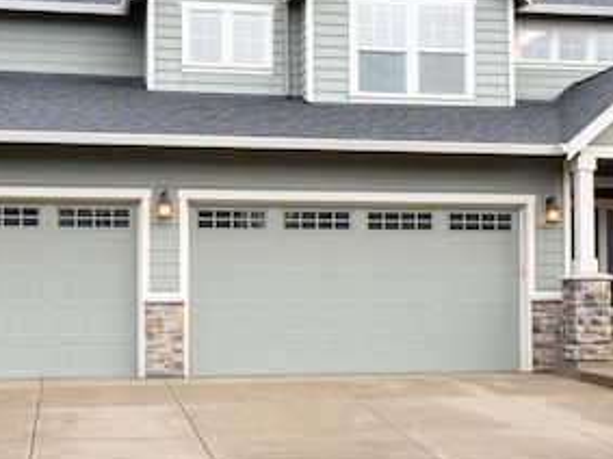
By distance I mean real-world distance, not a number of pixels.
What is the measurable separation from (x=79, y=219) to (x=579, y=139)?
6.90 m

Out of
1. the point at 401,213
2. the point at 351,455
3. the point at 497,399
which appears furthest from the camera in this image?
the point at 401,213

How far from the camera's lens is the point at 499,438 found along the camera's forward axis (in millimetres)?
12020

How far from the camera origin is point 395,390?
15222 millimetres

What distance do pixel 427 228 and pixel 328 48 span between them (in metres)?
3.02

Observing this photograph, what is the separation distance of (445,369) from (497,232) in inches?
83.7

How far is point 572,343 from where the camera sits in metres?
16.8

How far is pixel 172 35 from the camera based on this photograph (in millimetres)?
17914

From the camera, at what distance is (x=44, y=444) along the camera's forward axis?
11.5 meters

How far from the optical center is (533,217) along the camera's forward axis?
17470 millimetres

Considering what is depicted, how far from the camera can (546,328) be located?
17.4 metres

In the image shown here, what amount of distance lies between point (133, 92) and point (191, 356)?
3992 mm

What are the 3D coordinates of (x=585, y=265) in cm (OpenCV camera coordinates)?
(387, 50, 1673)

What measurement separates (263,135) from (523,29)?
5.82 m

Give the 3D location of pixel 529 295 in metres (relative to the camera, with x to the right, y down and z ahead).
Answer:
(3.22, 0.95, 17.43)

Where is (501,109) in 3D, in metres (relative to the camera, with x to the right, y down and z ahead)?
(2.93, -1.81, 18.20)

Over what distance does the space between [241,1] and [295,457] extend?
30.1ft

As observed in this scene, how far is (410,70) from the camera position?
18099 millimetres

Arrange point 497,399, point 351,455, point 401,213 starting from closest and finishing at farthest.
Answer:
point 351,455 < point 497,399 < point 401,213

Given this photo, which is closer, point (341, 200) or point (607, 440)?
point (607, 440)

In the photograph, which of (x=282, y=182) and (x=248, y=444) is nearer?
(x=248, y=444)

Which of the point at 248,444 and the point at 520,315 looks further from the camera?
the point at 520,315

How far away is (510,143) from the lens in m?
16.8
